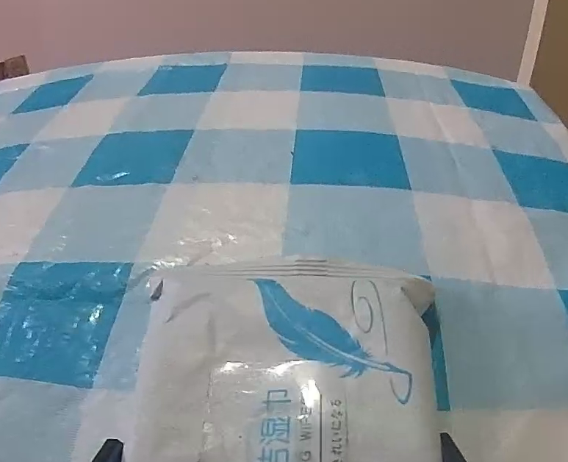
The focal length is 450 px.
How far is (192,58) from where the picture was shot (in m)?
0.35

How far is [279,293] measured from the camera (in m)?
0.13

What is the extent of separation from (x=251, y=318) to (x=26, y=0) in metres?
1.59

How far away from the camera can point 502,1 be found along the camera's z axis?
3.436 feet

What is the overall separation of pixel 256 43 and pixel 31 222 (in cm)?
120.6

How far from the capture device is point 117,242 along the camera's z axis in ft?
0.59

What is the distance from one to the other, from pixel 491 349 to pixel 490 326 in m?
0.01

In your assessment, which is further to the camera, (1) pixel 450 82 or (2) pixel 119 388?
(1) pixel 450 82

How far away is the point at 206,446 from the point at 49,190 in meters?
0.18

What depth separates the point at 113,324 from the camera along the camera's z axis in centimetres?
14.7

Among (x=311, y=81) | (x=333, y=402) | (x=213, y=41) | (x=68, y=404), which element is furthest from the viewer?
(x=213, y=41)

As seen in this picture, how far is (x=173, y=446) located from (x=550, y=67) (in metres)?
1.00

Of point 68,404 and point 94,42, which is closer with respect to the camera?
point 68,404

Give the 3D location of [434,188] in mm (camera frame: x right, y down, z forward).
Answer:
(71, -22, 208)

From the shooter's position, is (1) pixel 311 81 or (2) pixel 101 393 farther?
(1) pixel 311 81

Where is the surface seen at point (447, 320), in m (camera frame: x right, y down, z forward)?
(0.057, 0.029, 0.147)

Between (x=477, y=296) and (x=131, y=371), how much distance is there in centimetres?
12.5

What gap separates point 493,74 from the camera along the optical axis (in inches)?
47.13

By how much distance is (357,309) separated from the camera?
0.401 ft

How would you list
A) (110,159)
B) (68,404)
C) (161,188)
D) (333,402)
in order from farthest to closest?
(110,159) > (161,188) > (68,404) > (333,402)

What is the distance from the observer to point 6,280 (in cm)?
16.5

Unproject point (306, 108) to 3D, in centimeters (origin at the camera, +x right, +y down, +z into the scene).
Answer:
(1.3, -7.6, 27.2)

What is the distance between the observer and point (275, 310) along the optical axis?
0.12 metres
